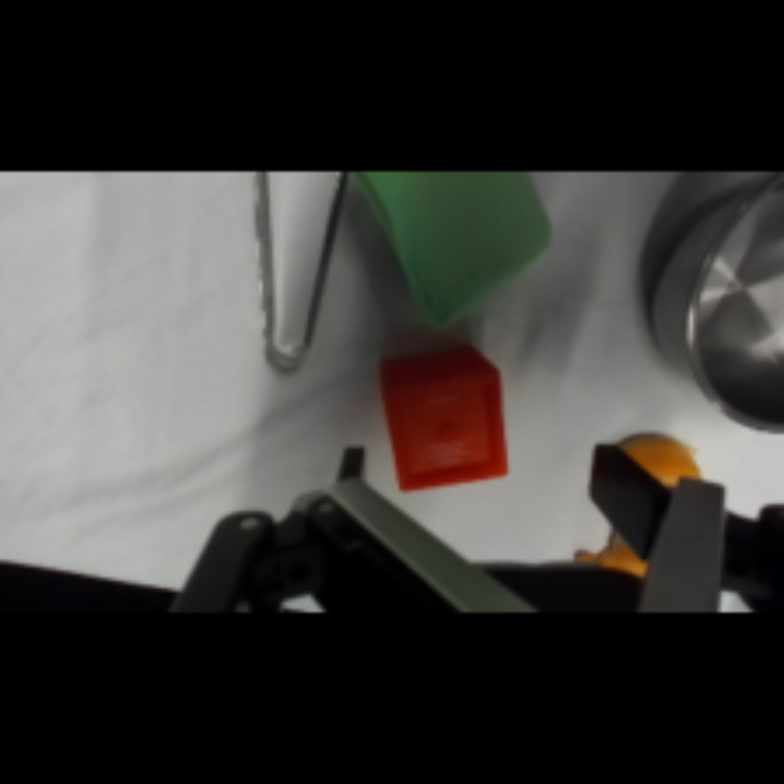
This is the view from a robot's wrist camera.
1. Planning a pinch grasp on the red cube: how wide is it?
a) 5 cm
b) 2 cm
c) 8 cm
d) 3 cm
a
